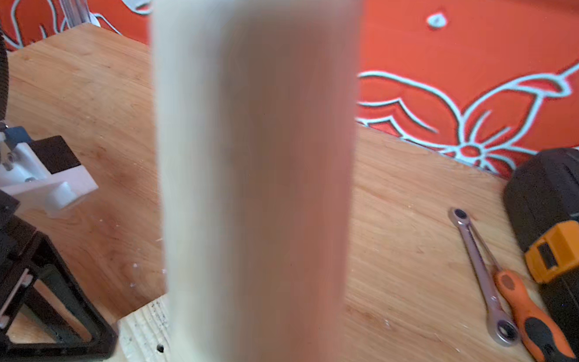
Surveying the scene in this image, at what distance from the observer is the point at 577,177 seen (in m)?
0.329

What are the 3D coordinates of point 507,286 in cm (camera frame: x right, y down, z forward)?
(20.1, 9.3, 29.6)

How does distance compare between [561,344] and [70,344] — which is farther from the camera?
[561,344]

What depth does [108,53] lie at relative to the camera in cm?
48.9

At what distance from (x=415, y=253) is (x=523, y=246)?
4.60 inches

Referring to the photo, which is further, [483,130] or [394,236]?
[483,130]

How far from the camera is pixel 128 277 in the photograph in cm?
23.7

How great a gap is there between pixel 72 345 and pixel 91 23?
2.024ft

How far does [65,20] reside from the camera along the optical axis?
56.7 centimetres

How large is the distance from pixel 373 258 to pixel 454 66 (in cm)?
26.0

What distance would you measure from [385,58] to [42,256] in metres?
0.433

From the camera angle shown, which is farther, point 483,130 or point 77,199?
point 483,130

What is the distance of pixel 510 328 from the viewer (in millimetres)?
276

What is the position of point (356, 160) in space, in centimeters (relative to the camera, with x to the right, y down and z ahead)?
(8.6, -2.4, 40.4)

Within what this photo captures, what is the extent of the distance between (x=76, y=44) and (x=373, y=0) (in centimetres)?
48.9

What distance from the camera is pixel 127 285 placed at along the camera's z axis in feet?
0.762

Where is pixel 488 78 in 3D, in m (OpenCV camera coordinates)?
(0.239, -0.115, 0.403)

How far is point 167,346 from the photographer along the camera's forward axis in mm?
175

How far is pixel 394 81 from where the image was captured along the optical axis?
442 mm

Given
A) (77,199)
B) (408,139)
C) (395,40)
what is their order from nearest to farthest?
(77,199) < (395,40) < (408,139)

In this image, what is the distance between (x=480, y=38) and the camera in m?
0.384

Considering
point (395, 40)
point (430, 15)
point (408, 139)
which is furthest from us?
point (408, 139)

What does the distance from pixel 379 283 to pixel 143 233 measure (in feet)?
0.758
